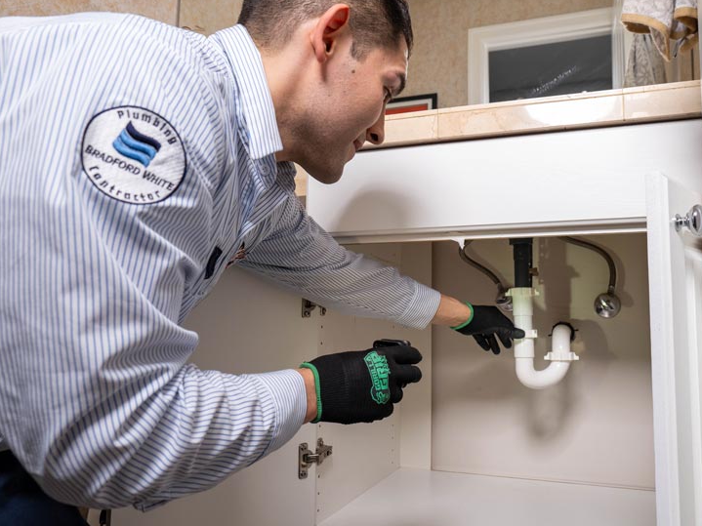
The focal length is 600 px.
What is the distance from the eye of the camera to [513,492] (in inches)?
54.6

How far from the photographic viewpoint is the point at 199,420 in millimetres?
537

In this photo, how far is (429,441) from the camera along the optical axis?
163cm

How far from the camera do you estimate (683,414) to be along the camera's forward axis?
0.63 m

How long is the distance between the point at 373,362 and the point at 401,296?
324mm

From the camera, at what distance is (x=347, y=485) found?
1298 millimetres

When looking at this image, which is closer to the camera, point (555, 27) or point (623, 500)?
point (623, 500)

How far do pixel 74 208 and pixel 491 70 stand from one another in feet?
8.26

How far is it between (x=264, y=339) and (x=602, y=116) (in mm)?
611

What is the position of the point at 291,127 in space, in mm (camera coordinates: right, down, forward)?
(-73, -168, 748)

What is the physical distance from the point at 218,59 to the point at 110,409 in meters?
0.38

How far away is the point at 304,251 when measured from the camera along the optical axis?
939mm

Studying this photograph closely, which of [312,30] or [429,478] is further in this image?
[429,478]

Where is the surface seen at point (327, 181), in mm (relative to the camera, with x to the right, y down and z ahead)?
(-32, -114, 842)

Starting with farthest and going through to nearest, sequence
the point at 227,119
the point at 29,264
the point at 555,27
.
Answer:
the point at 555,27, the point at 227,119, the point at 29,264

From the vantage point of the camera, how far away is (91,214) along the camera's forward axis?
471 millimetres

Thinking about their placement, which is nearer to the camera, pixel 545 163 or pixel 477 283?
pixel 545 163

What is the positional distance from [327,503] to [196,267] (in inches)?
30.5

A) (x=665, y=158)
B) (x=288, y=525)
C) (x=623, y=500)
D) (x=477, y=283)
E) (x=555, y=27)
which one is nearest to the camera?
(x=665, y=158)

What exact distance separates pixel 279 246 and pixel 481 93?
201 centimetres

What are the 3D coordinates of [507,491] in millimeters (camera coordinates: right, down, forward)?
(371, 541, 1396)

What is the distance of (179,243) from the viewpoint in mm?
559

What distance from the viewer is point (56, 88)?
1.62ft
